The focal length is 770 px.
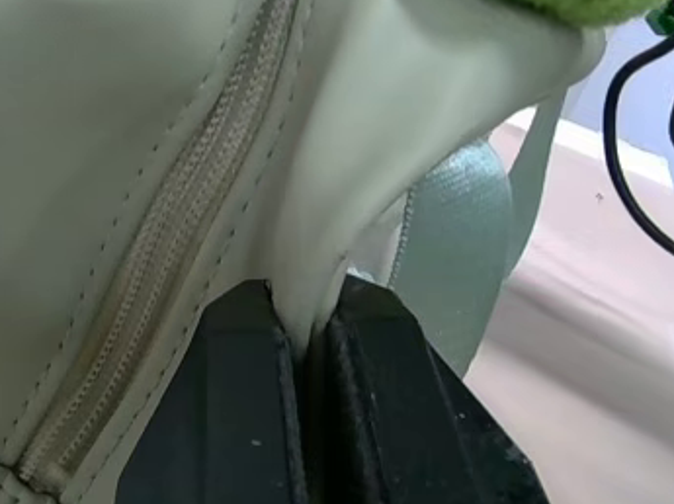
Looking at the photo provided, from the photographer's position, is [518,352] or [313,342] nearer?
[313,342]

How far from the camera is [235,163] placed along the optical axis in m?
0.10

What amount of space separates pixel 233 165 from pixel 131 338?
0.03 meters

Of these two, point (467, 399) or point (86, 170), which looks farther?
point (86, 170)

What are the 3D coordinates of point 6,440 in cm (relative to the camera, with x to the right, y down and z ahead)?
(-4.9, 2.8, 10.8)

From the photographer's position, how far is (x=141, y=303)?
105mm

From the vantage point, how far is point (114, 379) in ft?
0.34

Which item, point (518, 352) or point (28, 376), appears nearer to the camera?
point (28, 376)

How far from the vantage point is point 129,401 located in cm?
10.4

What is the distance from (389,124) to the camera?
0.320 feet

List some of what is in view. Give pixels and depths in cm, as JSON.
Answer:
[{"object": "zipper", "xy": [182, 211], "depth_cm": 10.4}]

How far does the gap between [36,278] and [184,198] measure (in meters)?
0.03

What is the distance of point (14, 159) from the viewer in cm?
10.5

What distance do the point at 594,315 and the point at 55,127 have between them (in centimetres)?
37.3

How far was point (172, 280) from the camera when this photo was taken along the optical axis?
0.342 ft

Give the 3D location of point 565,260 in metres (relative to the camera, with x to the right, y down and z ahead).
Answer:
(0.135, 0.005, 0.480)

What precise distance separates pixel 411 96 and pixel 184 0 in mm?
33

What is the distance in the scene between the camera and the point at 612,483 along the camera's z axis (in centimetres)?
30.3
